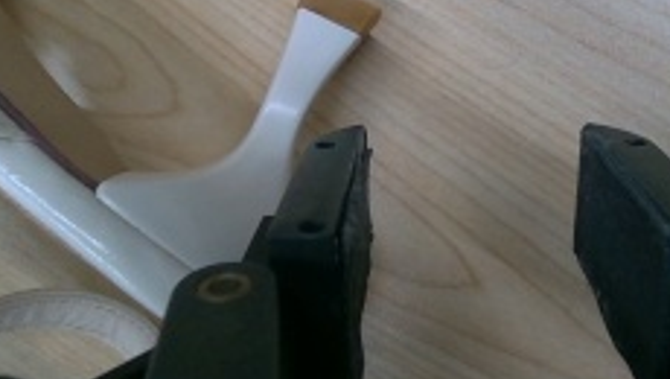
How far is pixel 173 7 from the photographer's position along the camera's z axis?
146 mm

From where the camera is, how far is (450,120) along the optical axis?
135mm

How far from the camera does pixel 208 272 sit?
7.6cm

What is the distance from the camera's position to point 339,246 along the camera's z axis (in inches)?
2.97

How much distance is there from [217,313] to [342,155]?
0.033 metres

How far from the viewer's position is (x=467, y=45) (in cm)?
13.2

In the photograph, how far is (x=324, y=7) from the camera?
0.120 metres

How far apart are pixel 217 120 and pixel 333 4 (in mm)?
41

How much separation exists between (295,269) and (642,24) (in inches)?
3.75

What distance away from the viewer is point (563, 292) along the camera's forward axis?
0.436 feet

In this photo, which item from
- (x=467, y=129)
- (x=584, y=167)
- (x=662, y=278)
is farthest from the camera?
(x=467, y=129)

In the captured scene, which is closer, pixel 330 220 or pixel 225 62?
pixel 330 220

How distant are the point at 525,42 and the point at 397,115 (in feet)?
0.104

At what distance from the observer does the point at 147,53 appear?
14.8 centimetres

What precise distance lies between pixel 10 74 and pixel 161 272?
0.127 ft

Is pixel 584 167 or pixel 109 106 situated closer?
pixel 584 167

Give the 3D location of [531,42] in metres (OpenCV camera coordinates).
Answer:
(0.042, -0.031, 0.129)

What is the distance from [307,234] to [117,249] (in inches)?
1.49

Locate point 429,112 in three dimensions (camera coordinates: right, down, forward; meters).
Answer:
(0.021, -0.017, 0.135)

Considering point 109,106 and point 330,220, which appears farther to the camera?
point 109,106

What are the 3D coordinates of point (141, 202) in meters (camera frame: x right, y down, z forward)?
(-0.029, 0.002, 0.102)

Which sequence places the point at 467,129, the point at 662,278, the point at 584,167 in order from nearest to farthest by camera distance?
the point at 662,278
the point at 584,167
the point at 467,129

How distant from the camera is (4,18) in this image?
11.6cm
